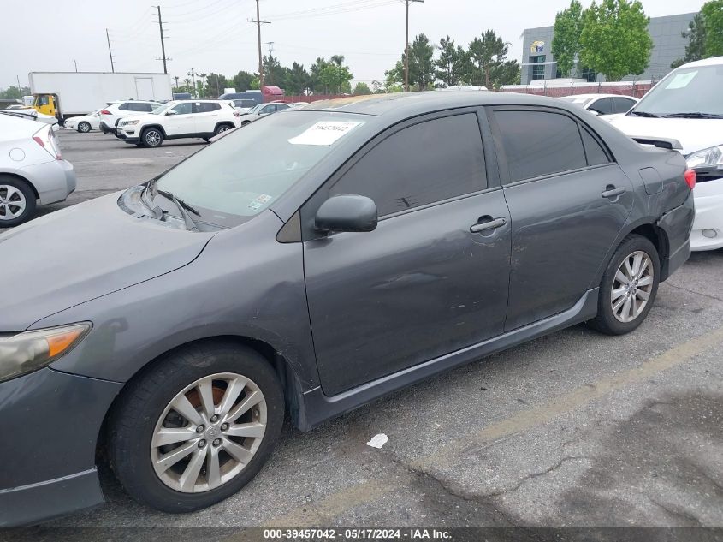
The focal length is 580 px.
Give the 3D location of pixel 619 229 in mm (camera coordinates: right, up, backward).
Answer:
(1602, 261, -3635)

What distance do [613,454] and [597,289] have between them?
123 centimetres

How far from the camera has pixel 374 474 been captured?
8.68 feet

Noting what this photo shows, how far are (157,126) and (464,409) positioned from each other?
20390mm

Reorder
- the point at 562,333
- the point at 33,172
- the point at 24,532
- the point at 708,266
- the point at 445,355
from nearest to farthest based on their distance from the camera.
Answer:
the point at 24,532, the point at 445,355, the point at 562,333, the point at 708,266, the point at 33,172

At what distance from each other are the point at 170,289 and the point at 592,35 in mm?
55695

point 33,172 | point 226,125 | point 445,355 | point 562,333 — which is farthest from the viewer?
point 226,125

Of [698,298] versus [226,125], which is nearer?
[698,298]

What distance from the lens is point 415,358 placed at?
2908 mm

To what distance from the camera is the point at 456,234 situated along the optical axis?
2893 mm

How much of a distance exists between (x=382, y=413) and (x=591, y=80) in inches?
2981

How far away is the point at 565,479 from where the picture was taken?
103 inches

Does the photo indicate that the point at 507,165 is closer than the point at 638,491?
No

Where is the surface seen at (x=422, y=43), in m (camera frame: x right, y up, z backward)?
(7.88, 29.52, -75.81)

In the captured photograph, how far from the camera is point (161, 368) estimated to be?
2174mm

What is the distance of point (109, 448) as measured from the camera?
2.18 metres

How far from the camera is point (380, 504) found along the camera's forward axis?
2.45 meters

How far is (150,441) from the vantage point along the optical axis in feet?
7.17

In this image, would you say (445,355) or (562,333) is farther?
(562,333)

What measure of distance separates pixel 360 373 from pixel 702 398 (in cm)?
200

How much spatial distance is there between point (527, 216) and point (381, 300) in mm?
1043

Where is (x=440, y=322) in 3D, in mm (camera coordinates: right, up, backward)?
(392, -256, -2910)

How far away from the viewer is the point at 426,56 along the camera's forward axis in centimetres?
7581
